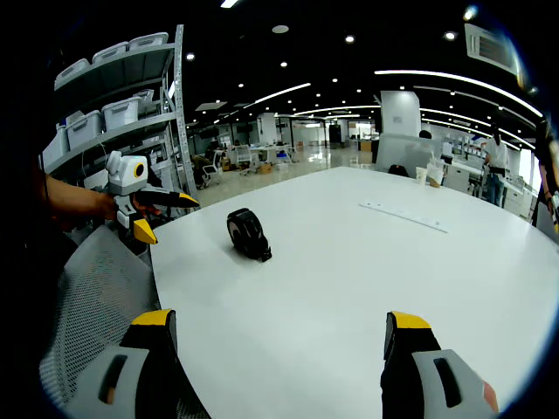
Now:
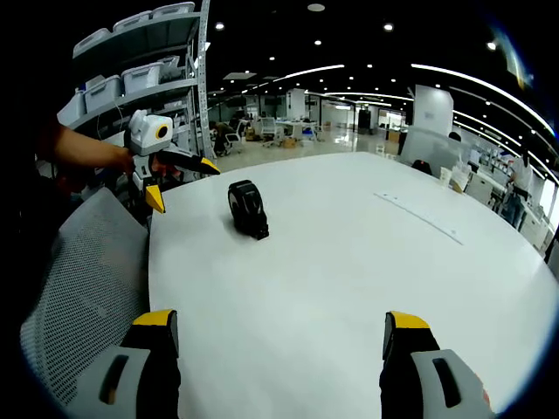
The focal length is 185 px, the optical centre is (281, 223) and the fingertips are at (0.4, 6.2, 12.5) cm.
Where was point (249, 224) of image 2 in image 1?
[252, 249]
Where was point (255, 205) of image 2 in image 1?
[257, 230]
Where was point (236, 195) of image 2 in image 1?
[237, 223]
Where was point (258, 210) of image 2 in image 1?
[258, 235]
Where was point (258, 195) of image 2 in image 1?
[257, 220]
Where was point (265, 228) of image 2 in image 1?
[268, 250]
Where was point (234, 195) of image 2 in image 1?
[235, 224]
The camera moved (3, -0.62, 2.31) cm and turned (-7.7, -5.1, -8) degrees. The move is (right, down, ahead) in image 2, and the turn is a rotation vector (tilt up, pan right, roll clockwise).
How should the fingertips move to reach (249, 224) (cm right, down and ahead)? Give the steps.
Match in image 1: (252, 249)
Lens distortion: small
Without the rotation = (252, 249) rotated by (7.7, 5.1, 8) degrees = (267, 221)
Disparity in x = 267 - 249 = 18 px
Pixels from centre = 267 - 281 = -14 px
Depth = (focal length * move right - pixels from centre * move ahead) / disparity = (185 * 3 - (-14) * 2.31) / 18 = (555 - (-32.34)) / 18 = 587.34 / 18 = 32.6 cm
Right of the camera = (x - centre x) * depth / focal length = (249 - 281) * 32.6 / 185 = -5.6 cm
Down from the camera = (y - centre y) * depth / focal length = (224 - 223) * 32.6 / 185 = 0.2 cm
Offset = (right, down, depth) - fingertips = (-5.6, 0.2, 32.6) - (0.4, 6.2, 12.5) = (-6.0, -6.0, 20.1) cm
Between the fingers? no
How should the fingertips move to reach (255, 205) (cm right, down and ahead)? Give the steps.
Match in image 1: (257, 230)
Lens distortion: small
Without the rotation = (257, 230) rotated by (7.7, 5.1, 8) degrees = (274, 203)
Disparity in x = 274 - 255 = 19 px
Pixels from centre = 274 - 281 = -7 px
Depth = (focal length * move right - pixels from centre * move ahead) / disparity = (185 * 3 - (-7) * 2.31) / 19 = (555 - (-16.17)) / 19 = 571.17 / 19 = 30.1 cm
Right of the camera = (x - centre x) * depth / focal length = (255 - 281) * 30.1 / 185 = -4.2 cm
Down from the camera = (y - centre y) * depth / focal length = (205 - 223) * 30.1 / 185 = -2.9 cm
Offset = (right, down, depth) - fingertips = (-4.2, -2.9, 30.1) - (0.4, 6.2, 12.5) = (-4.6, -9.1, 17.6) cm
Between the fingers? no
